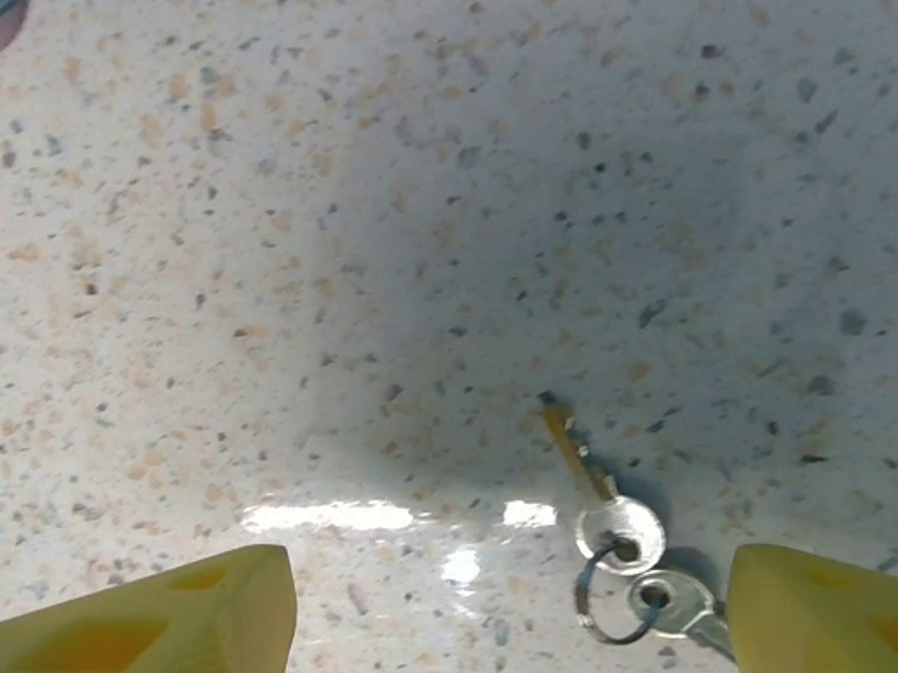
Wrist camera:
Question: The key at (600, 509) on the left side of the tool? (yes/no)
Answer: No.

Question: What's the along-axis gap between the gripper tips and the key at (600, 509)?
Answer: 1.8 cm.

